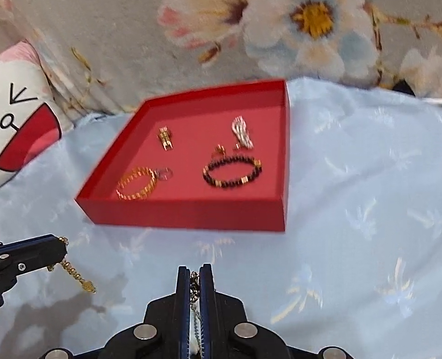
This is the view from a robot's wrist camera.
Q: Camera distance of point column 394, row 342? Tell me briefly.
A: About 16.0 cm from the camera.
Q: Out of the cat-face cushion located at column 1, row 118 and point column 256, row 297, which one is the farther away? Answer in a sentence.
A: It's the cat-face cushion located at column 1, row 118.
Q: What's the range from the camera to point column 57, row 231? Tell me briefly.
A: Around 34.4 cm.
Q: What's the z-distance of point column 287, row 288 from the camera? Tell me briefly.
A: Somewhere near 22.4 cm.
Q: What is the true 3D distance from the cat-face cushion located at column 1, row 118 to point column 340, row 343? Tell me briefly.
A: Roughly 71.3 cm in a straight line.
